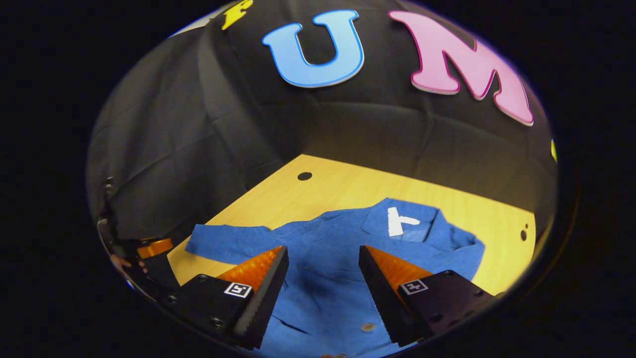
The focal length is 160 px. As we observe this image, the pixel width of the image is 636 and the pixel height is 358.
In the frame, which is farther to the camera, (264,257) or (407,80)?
(407,80)

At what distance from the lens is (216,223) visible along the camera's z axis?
44.1cm

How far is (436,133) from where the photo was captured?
31.1cm

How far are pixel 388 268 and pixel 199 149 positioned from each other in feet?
2.781

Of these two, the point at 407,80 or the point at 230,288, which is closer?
the point at 230,288

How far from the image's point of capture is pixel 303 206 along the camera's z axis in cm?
45.8

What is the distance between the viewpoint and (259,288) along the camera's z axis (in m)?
0.073

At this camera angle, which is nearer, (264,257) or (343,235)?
(264,257)

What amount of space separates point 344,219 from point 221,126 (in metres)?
0.703

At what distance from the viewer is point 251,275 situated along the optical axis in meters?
0.087

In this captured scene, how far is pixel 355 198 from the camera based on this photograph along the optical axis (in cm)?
44.5

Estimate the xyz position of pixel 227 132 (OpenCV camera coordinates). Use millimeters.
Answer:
(-438, -277, 638)

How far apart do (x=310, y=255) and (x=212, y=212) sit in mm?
781

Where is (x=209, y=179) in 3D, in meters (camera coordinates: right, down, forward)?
(-0.574, -0.022, 0.696)

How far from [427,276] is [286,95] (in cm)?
62.7

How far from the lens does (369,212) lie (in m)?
0.381

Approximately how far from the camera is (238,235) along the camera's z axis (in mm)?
380
